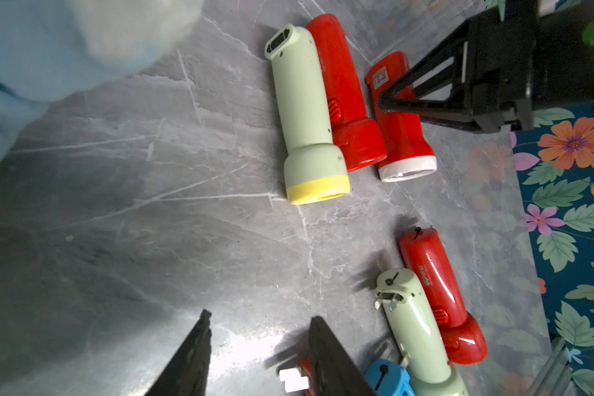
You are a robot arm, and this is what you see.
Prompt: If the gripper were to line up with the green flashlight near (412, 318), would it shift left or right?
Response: Right

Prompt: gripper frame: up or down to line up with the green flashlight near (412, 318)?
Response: Down

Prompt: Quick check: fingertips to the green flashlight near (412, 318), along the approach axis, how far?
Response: Roughly 0.065 metres

